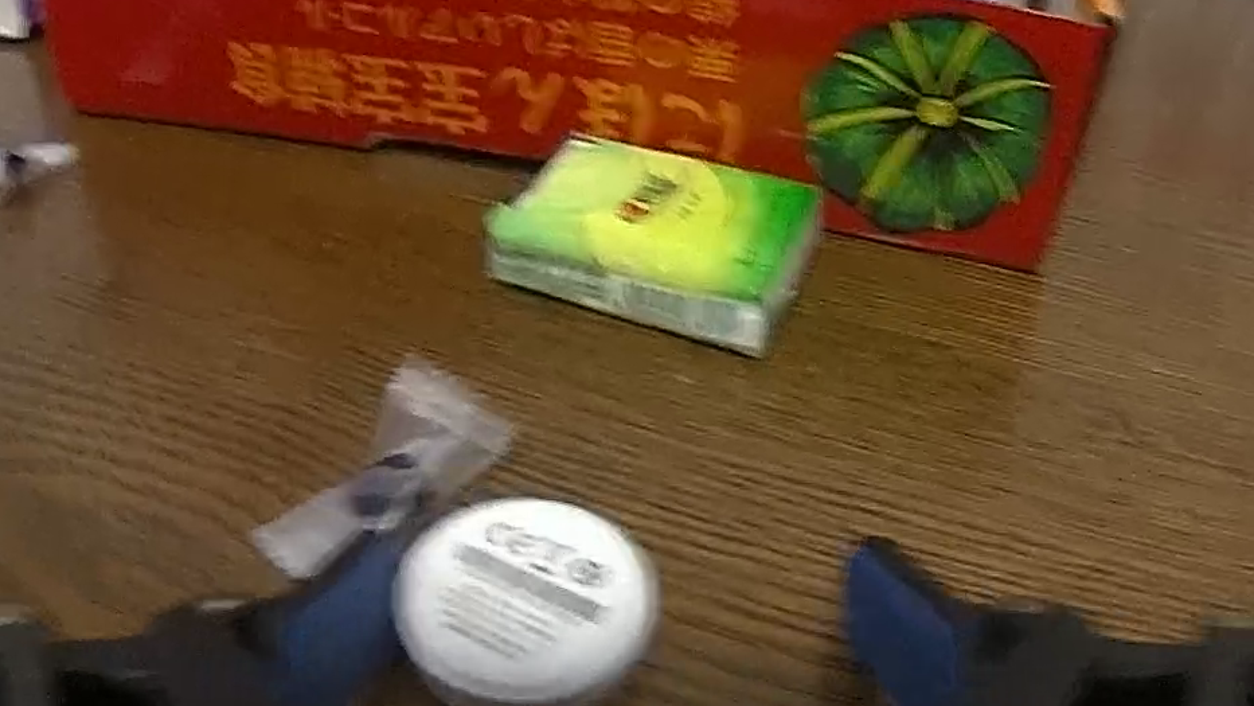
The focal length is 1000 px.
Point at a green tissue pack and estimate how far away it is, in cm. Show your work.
Position in the image: (656, 244)
Opposite edges: (519, 195), (801, 277)
Size in the image = √((801 - 519)² + (277 - 195)²) = 294 px
Real size ≈ 6.7 cm
Depth = focal length × real size / size in the image = 1000 × 6.7 / 294 = 22.8 cm
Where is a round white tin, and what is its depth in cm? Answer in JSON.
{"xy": [528, 603], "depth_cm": 15.3}
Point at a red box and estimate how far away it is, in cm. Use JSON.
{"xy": [569, 69], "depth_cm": 24.9}
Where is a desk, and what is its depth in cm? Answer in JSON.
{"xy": [1227, 371], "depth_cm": 21.6}
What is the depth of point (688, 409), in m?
0.205
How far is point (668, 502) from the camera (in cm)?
18.5
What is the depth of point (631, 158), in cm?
24.4
